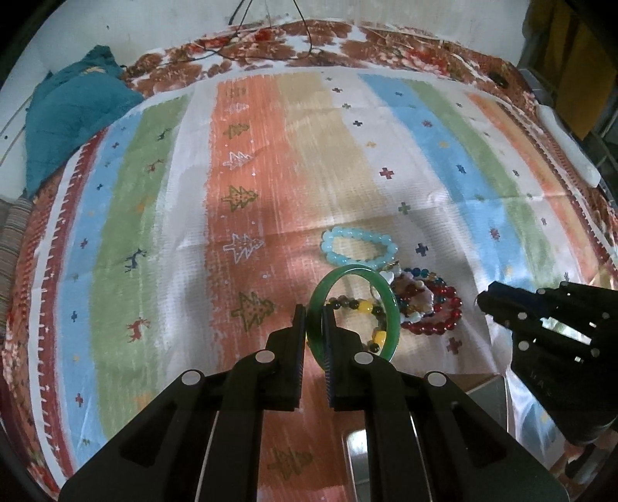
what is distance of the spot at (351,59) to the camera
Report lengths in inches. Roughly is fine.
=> About 18 inches.
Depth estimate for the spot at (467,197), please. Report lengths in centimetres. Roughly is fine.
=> I'd say 28 centimetres.
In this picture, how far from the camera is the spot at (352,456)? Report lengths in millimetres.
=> 112 millimetres or so.
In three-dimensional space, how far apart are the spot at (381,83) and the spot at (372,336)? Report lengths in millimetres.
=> Looks like 512 millimetres.
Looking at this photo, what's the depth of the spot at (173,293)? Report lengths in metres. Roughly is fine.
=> The spot at (173,293) sits about 0.21 metres away.
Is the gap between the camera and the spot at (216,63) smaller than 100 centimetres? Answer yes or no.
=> yes
